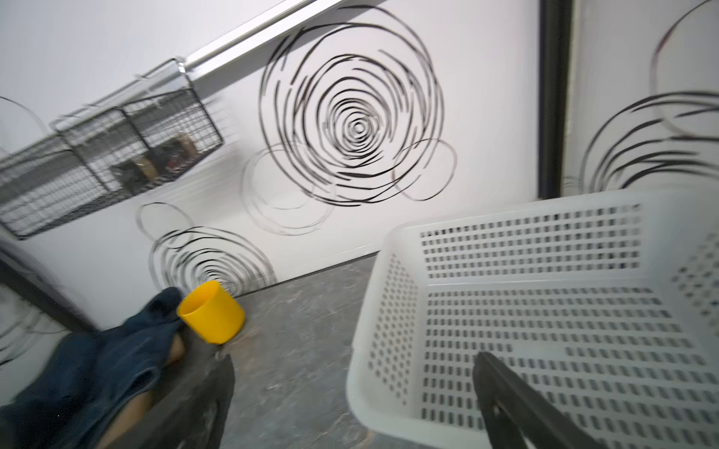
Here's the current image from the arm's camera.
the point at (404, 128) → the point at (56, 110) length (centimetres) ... 61
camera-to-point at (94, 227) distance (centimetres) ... 56
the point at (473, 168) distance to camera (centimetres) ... 49
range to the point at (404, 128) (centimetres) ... 46
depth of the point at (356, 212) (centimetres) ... 55
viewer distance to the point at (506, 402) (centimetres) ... 8
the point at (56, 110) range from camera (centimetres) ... 44
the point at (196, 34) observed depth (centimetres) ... 39
